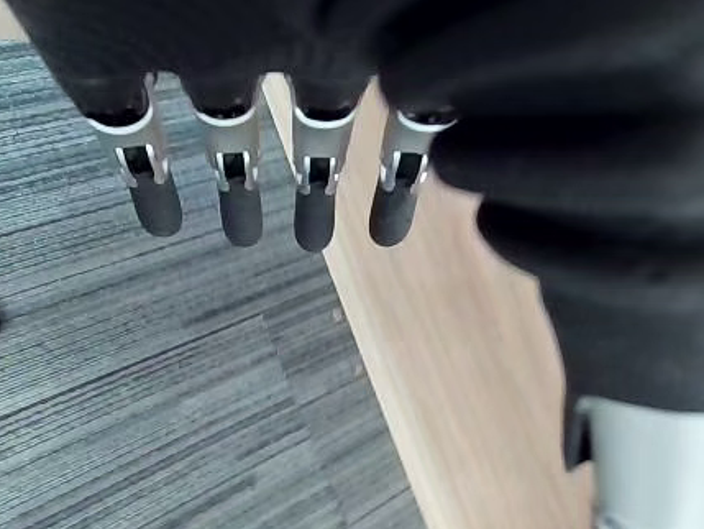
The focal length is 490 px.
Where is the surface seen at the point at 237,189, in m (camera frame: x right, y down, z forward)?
(-0.035, -0.022, 0.152)

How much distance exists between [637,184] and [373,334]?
617 millimetres

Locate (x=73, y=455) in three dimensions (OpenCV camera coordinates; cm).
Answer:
(-30.5, 20.7, 49.4)

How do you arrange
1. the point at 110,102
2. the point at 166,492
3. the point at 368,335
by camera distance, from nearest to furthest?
the point at 110,102 → the point at 166,492 → the point at 368,335

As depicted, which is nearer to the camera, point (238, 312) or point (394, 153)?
point (394, 153)

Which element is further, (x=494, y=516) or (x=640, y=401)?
(x=494, y=516)

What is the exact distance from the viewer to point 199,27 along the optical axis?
0.216 feet

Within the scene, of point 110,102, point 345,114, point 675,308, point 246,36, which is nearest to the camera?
point 675,308

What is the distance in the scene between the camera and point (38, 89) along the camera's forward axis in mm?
555

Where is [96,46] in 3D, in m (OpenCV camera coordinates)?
(-0.036, -0.030, 0.070)

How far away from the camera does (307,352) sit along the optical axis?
0.659m

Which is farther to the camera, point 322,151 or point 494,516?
point 494,516

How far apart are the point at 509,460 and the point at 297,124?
0.703 meters

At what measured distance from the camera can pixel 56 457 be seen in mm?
486

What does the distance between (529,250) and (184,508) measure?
1.975 ft

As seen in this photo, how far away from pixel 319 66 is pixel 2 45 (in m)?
0.642

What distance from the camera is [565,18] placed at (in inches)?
1.72

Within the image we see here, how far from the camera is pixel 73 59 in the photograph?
0.243 ft

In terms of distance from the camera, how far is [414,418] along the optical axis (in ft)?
2.143

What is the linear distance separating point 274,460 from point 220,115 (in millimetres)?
567

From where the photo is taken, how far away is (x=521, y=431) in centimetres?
73.1

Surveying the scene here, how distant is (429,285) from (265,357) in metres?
0.245

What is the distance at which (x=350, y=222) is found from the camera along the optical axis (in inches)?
25.77
